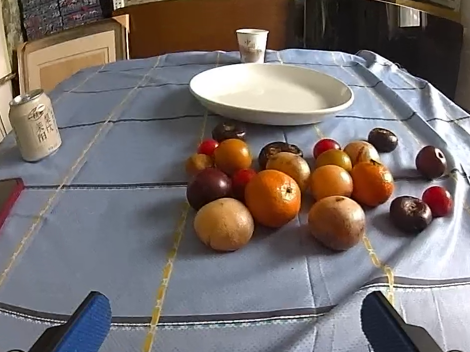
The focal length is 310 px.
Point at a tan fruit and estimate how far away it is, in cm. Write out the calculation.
Pixel: (224, 222)
Edge pixels: (197, 236), (251, 214)
Size in the image = √((251 − 197)² + (236 − 214)²) = 58 px
Real size ≈ 4.4 cm
Distance from the camera = focal length × real size ÷ size in the image = 310 × 4.4 ÷ 58 = 23.5 cm
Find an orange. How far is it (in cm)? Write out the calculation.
Pixel: (270, 193)
Edge pixels: (258, 173), (288, 221)
Size in the image = √((288 − 258)² + (221 − 173)²) = 57 px
Real size ≈ 4.5 cm
Distance from the camera = focal length × real size ÷ size in the image = 310 × 4.5 ÷ 57 = 24.5 cm
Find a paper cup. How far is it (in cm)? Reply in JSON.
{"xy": [251, 40], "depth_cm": 61.6}
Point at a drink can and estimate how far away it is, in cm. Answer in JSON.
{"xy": [33, 121], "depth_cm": 32.7}
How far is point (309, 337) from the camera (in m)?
0.15
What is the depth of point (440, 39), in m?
1.20
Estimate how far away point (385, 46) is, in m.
1.26
